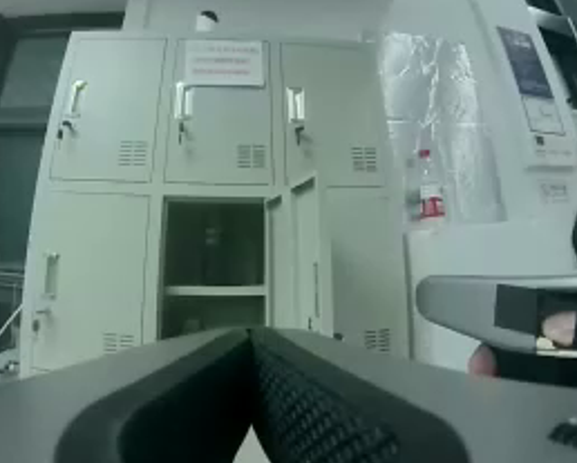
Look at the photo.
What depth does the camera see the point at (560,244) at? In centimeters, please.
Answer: 93.8 centimeters
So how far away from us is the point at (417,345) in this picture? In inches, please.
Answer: 34.0 inches
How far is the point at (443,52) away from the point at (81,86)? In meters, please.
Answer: 1.276 meters
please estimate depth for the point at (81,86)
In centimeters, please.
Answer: 76.4 centimeters
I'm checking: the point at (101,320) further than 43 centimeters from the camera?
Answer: yes
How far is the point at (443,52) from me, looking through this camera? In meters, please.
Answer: 1.138 meters
